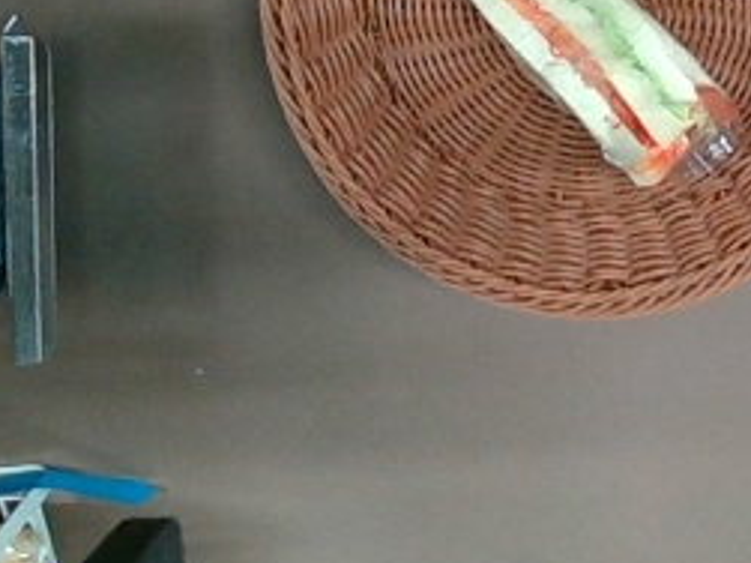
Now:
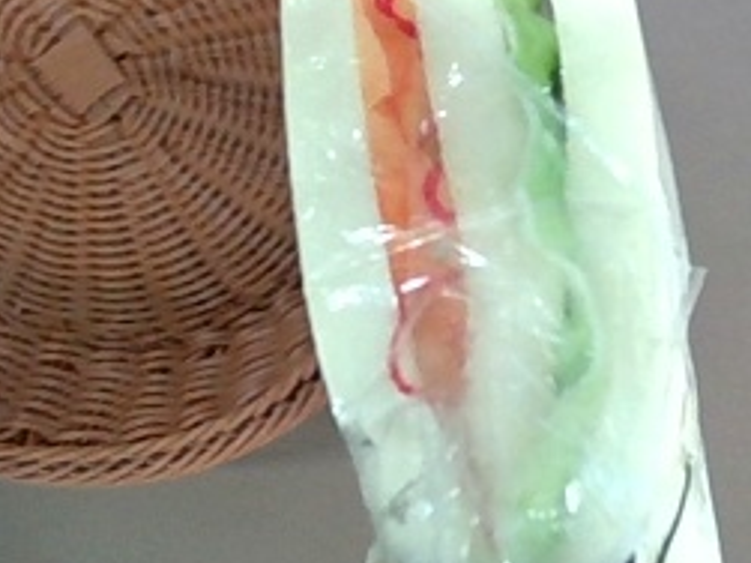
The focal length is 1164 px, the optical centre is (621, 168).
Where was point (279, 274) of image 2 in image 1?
out of view
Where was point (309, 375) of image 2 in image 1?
out of view
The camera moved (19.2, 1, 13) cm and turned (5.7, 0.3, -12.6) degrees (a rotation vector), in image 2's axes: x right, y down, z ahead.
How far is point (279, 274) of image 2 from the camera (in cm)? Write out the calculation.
Same point in image 1: out of view, so can't triangulate
Estimated depth ≈ 43.8 cm
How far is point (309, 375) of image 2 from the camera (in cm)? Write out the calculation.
Same point in image 1: out of view, so can't triangulate
Estimated depth ≈ 39.9 cm
